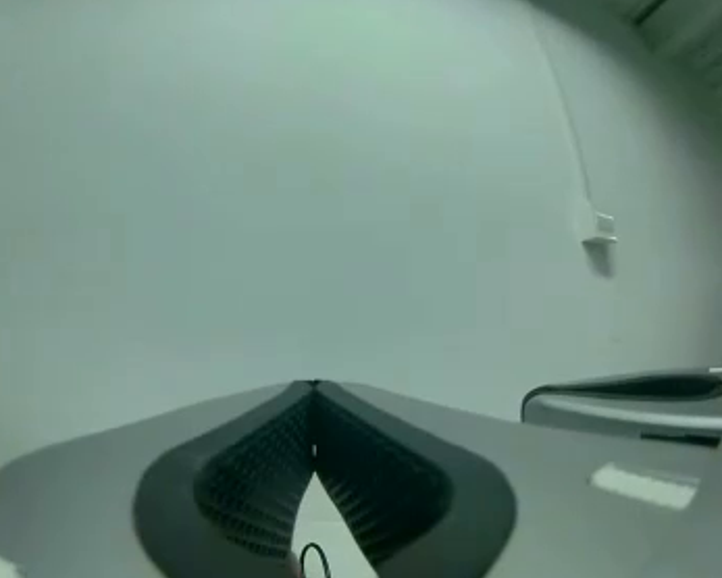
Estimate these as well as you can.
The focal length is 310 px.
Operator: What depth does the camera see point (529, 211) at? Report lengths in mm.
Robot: ~639 millimetres.
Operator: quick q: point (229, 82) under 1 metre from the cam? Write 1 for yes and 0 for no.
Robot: 1
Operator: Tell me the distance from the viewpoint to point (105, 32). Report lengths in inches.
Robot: ~17.1 inches.
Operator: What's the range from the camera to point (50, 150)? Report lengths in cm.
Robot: ~40.2 centimetres.
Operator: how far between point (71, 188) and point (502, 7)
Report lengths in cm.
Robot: ~129.4 centimetres.
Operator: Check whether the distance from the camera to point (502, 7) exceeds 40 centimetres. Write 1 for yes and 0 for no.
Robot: 1
